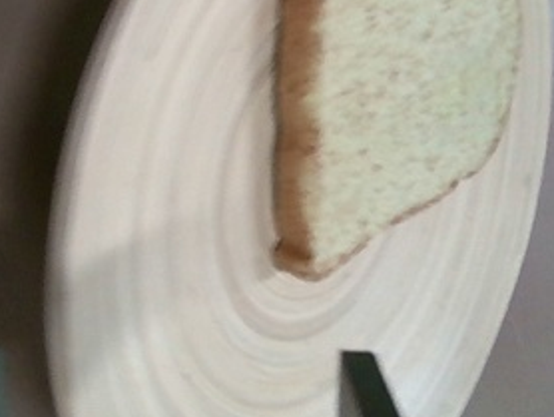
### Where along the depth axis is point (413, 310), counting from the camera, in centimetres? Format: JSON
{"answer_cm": 38.6}

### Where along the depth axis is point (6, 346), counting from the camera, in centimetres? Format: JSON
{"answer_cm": 23.1}

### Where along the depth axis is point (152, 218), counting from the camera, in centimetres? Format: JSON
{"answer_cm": 22.8}

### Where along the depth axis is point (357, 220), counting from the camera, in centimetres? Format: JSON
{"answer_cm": 30.7}

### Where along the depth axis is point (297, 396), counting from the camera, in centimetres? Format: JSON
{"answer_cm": 32.2}

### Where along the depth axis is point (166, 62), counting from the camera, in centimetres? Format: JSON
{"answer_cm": 21.2}

